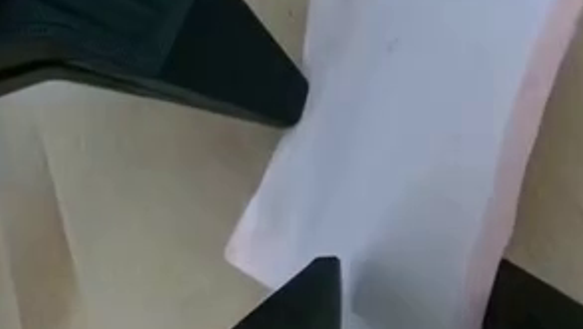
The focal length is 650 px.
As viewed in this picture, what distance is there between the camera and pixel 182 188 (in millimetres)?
190

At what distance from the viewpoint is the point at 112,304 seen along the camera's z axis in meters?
0.209

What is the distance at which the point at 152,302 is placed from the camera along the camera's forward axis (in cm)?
19.3

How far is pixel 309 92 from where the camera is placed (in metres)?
0.154

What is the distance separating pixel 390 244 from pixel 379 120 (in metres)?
0.026

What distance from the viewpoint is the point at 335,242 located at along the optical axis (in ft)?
0.450

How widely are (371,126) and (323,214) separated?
0.074 ft

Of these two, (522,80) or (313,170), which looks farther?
(313,170)

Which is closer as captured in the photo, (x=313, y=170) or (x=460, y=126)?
(x=460, y=126)

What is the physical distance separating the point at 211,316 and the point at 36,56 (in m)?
0.078

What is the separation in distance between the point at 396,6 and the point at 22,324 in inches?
7.92

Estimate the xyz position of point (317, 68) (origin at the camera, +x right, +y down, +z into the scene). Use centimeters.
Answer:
(0.6, -2.2, 15.3)

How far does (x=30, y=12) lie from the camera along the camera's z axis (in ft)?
0.419

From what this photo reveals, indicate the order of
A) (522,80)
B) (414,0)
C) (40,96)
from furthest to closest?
(40,96) → (414,0) → (522,80)

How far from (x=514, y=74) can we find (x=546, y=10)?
11 millimetres

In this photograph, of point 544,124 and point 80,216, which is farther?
point 80,216

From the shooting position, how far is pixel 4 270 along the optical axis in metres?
0.277

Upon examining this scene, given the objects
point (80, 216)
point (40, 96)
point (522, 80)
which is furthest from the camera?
point (40, 96)

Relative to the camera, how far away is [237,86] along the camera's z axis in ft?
0.477

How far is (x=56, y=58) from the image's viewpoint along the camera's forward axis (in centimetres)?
13.7

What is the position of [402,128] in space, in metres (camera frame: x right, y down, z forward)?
(0.022, -0.007, 0.126)

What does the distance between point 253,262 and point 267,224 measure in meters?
0.010

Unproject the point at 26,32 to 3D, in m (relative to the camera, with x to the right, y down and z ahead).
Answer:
(-0.051, -0.025, 0.128)
